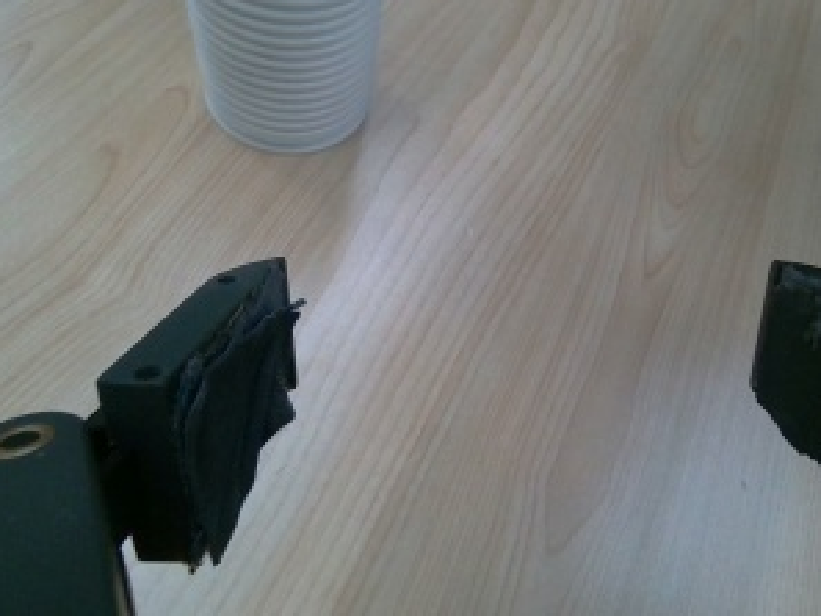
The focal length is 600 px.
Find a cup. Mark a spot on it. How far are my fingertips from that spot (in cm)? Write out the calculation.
Where the fingertips would meet: at (517, 295), depth ≈ 11.2 cm
Cup: at (283, 6), depth ≈ 19.8 cm
Forward = object depth - fingertip depth = 19.8 - 11.2 = 8.6 cm
Right of the fingertips ≈ -7.0 cm
Down from the fingertips ≈ -9.4 cm
Distance = √(forward² + right² + down²) = √(8.6² + (-7.0)² + (-9.4)²) = 14.5 cm
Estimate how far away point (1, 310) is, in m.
0.20
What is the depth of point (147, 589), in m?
0.18
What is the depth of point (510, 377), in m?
0.23
